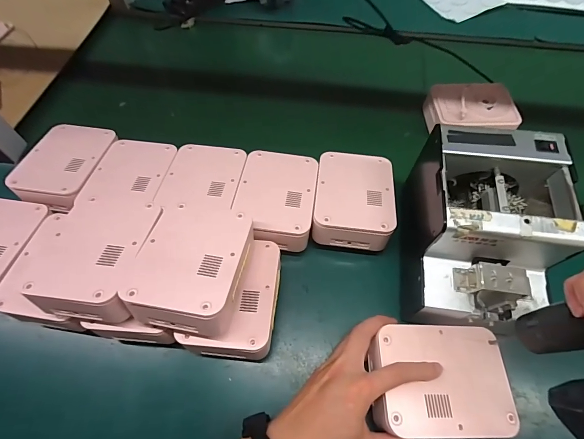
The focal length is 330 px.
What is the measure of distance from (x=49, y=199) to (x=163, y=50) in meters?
0.45

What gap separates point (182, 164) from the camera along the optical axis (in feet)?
1.46

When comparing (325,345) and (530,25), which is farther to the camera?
(530,25)

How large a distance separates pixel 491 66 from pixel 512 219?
54.1 cm

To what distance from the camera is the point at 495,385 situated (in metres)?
0.32

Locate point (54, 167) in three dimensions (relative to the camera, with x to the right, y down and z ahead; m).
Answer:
(-0.312, -0.068, 0.434)

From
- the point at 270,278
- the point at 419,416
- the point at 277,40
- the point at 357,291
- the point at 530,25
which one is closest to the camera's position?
the point at 419,416

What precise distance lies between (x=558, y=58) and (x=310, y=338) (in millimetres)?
747

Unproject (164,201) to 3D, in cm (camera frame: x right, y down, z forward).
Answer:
(-14.7, -2.0, 38.0)

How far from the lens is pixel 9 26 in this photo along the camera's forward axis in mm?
682

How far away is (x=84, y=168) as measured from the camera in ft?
1.44

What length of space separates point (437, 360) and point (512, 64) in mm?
647

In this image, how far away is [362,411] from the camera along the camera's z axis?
28.6 centimetres

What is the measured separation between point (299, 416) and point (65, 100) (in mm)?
657

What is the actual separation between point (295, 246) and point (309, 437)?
0.20 m

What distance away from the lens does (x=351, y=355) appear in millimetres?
320

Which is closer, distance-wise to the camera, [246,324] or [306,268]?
[246,324]

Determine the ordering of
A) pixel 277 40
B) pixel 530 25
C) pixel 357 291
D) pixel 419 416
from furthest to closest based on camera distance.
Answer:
pixel 277 40
pixel 530 25
pixel 357 291
pixel 419 416

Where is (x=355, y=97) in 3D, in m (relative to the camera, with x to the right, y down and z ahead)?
(0.127, -0.246, 0.666)

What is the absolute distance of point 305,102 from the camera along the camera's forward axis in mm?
668

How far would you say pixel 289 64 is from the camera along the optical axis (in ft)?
2.83

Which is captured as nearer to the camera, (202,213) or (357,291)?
(202,213)

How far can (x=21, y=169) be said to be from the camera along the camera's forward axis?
429 mm
